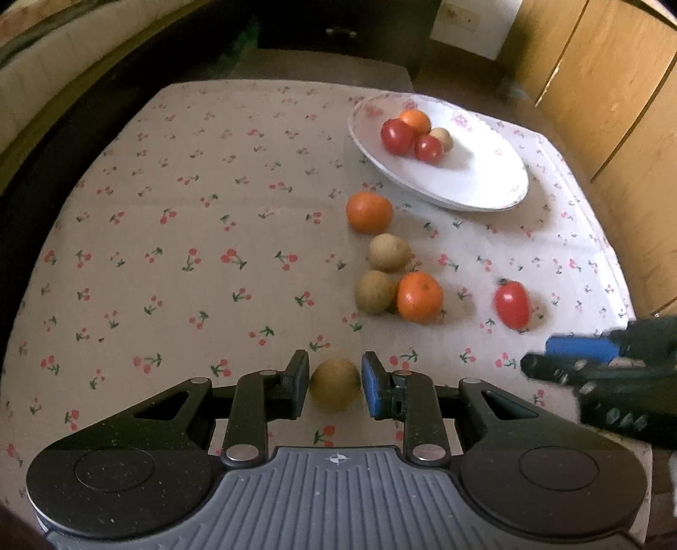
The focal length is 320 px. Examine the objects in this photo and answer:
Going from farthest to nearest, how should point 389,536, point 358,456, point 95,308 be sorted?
1. point 95,308
2. point 358,456
3. point 389,536

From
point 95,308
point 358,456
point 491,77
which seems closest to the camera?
point 358,456

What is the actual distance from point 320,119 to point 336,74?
0.16 m

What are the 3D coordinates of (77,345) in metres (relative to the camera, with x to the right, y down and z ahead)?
(-0.175, 0.040, 0.157)

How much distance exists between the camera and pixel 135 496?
1.58 inches

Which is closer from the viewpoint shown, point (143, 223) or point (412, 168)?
point (143, 223)

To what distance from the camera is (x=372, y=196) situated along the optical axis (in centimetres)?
22.1

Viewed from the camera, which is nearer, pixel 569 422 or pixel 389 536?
pixel 389 536

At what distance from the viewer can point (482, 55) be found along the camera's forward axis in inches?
41.82

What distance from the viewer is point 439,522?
4.0 centimetres

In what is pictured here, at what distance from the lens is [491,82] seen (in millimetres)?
1129

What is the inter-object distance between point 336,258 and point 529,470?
0.19 metres

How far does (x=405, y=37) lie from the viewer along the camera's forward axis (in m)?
0.76

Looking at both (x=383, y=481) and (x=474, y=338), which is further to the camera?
(x=474, y=338)

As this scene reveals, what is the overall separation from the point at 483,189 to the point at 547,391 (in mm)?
199

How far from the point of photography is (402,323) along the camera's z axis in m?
0.21

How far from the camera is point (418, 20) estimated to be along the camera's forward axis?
0.70 meters

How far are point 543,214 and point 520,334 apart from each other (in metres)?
0.17

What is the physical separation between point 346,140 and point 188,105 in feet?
0.65

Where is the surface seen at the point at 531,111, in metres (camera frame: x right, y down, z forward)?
(0.742, -0.670, 0.908)

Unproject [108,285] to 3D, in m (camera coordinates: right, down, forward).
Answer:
(-0.163, 0.000, 0.182)

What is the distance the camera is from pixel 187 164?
0.25 meters

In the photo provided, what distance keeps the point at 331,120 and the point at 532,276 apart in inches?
10.28
